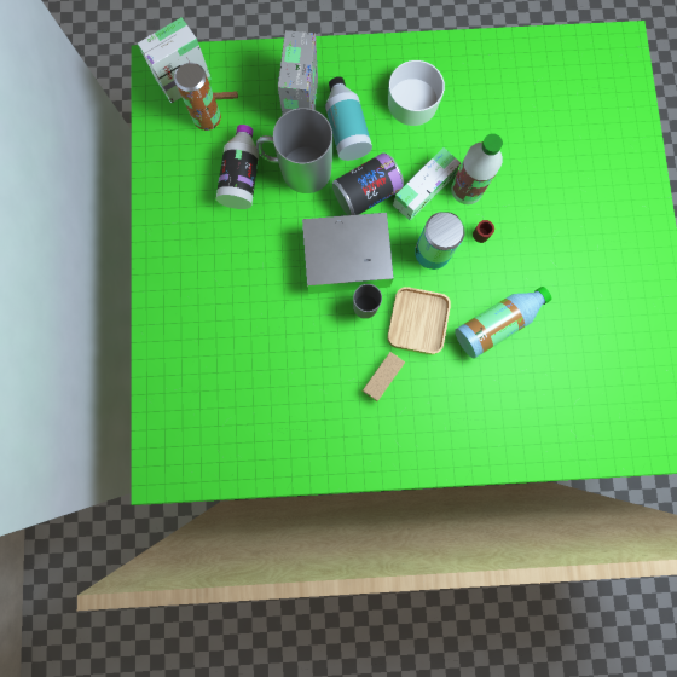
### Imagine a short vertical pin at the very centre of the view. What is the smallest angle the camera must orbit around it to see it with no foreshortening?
Approximately 81 degrees.

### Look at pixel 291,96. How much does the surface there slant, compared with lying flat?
Approximately 90 degrees.

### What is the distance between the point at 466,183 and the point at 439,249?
Approximately 14.9 centimetres.

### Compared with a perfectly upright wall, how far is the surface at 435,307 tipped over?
Approximately 90 degrees.

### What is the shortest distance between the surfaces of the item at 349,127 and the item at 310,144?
Approximately 1.3 centimetres.

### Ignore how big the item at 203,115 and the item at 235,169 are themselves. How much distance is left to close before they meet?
Approximately 4.6 centimetres.

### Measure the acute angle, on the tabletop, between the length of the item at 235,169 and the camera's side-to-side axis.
Approximately 83 degrees.

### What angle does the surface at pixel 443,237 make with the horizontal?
Approximately 0 degrees.

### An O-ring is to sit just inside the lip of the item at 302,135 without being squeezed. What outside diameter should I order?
Approximately 9.5 centimetres.

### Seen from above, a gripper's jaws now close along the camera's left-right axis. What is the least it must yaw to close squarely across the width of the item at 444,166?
Approximately 43 degrees.

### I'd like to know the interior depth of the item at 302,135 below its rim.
Approximately 12.3 centimetres.

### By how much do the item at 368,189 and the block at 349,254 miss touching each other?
Approximately 0.7 centimetres.

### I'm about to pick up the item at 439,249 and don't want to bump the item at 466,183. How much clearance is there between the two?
Approximately 7.7 centimetres.

